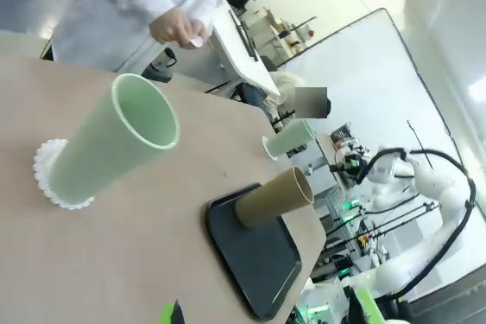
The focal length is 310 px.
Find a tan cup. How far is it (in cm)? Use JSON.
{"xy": [287, 193], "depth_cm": 61.9}
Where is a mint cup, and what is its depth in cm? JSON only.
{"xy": [139, 105], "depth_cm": 31.7}
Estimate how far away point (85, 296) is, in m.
0.290
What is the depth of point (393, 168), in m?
1.228
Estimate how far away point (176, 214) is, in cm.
50.3
